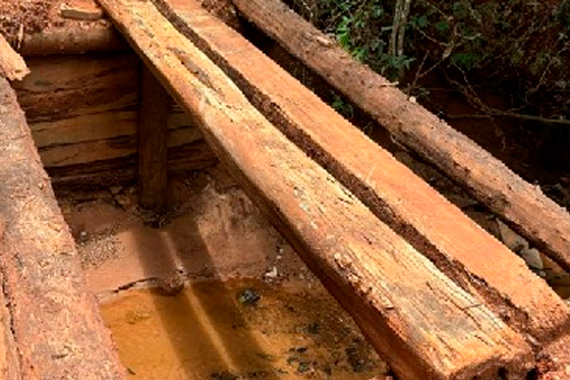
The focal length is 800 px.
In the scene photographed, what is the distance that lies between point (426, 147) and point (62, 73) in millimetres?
2915

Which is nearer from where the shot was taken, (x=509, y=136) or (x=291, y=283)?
(x=291, y=283)

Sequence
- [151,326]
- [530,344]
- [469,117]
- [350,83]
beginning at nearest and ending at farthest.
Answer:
1. [530,344]
2. [350,83]
3. [151,326]
4. [469,117]

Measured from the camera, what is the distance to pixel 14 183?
10.4 ft

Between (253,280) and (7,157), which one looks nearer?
(7,157)

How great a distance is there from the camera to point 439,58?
23.2ft

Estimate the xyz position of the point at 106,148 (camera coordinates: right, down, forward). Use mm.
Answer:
(-1428, -334, 6354)

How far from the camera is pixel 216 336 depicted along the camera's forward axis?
5.76m

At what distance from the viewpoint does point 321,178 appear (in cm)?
335

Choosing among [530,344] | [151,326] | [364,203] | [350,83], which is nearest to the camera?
[530,344]

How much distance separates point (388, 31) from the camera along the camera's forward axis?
22.0 ft

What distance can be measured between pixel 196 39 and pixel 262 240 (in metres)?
2.23

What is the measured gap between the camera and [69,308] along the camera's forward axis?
255 cm

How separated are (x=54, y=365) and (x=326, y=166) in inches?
66.7

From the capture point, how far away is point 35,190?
3148 millimetres

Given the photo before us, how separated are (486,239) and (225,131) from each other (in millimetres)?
1291

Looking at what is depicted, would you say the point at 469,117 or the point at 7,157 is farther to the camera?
the point at 469,117

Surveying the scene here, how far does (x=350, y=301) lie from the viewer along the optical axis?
9.33ft

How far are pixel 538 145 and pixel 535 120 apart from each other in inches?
20.0

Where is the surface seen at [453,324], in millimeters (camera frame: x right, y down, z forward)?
(527, 422, 2573)

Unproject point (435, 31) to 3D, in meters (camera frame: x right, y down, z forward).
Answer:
(1.27, -1.35, 6.96)

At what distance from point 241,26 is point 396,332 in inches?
154

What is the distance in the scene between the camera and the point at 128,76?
6097mm
